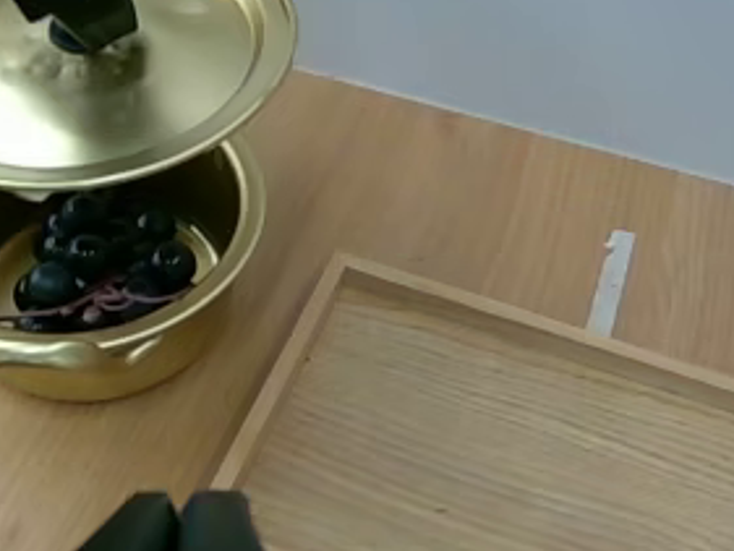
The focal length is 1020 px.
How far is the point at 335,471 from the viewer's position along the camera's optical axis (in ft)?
1.433

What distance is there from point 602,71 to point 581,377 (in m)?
0.176

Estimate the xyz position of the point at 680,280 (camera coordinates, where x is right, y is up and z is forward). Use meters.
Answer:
(0.159, -0.003, 0.529)

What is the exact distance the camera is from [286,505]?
0.425 meters

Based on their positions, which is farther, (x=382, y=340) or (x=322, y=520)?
(x=382, y=340)

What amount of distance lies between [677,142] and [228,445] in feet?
0.984

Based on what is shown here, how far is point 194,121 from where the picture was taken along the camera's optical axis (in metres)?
0.382

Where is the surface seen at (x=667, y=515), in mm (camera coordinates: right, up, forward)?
(125, -100, 433)

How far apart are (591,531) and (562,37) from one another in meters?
0.260

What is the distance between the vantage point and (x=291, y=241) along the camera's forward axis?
53.2 cm

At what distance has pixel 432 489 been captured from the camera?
0.434 meters

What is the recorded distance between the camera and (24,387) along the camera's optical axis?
445 mm

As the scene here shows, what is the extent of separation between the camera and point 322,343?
479mm

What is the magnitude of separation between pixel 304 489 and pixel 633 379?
161mm

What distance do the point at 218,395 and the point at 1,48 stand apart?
0.180m

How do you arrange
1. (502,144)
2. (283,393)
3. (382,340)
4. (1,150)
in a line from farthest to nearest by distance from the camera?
1. (502,144)
2. (382,340)
3. (283,393)
4. (1,150)

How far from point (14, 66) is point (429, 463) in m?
0.240

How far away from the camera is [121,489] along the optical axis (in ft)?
1.421

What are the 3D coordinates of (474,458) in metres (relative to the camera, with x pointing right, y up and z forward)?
(0.046, -0.079, 0.446)

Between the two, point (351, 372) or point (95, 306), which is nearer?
point (95, 306)

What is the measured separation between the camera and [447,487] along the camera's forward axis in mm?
436

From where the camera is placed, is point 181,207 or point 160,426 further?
point 181,207

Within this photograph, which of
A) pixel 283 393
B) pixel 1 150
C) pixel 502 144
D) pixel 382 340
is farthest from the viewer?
pixel 502 144
